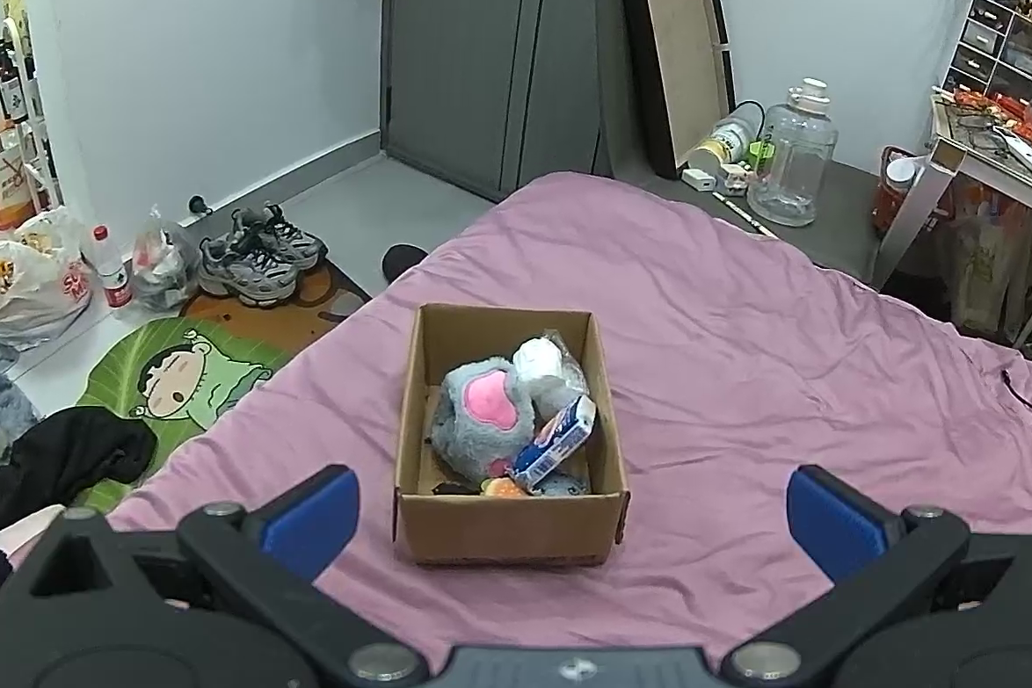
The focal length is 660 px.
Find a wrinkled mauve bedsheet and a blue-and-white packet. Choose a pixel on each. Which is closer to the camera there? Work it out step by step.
Wrinkled mauve bedsheet: pixel (759, 362), depth ~ 68.8 cm
Blue-and-white packet: pixel (556, 441), depth ~ 48.0 cm
Depths: 48.0 < 68.8
Closer: blue-and-white packet
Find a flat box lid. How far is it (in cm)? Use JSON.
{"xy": [675, 46], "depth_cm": 108.7}
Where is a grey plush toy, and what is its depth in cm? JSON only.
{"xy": [477, 422], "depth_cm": 49.0}
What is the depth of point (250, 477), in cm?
49.4
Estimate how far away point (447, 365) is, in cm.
59.5
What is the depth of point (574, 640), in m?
0.424
